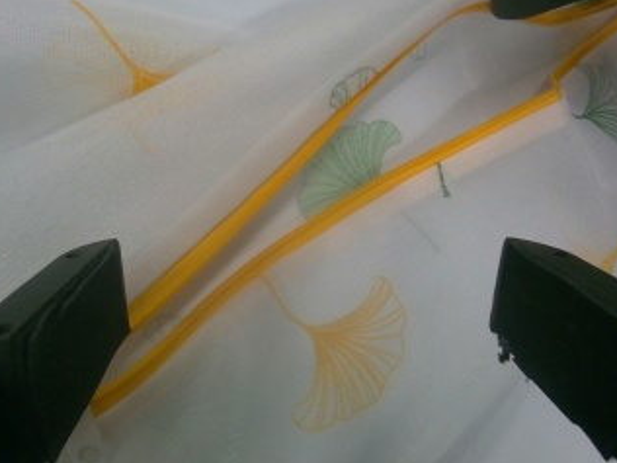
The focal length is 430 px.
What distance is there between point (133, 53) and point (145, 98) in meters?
0.018

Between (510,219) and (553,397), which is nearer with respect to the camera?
(553,397)

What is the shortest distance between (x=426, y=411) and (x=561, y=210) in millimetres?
111

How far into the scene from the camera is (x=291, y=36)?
0.165m

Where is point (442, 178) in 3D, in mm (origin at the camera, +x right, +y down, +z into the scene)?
(54, -21, 178)

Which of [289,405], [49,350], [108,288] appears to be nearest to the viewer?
[49,350]

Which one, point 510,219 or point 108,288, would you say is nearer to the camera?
point 108,288

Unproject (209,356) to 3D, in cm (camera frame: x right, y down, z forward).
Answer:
(-3.1, 3.9, 12.9)

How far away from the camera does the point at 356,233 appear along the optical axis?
15.8 cm

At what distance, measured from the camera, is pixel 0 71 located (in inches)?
4.91

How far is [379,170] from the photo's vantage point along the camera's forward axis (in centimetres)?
16.8

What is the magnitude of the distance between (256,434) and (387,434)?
0.149 feet

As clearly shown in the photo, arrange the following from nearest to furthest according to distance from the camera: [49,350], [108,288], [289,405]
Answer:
[49,350]
[108,288]
[289,405]

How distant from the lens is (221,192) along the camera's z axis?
14.1 cm

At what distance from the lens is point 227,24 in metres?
0.160

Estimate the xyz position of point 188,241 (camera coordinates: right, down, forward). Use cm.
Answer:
(-3.9, 0.3, 13.3)

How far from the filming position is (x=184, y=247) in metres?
0.132

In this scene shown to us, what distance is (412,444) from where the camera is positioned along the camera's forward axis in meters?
0.147

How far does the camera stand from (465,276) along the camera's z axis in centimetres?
17.2

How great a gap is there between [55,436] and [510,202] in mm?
183

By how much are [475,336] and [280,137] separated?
0.105 m

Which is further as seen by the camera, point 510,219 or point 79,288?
point 510,219
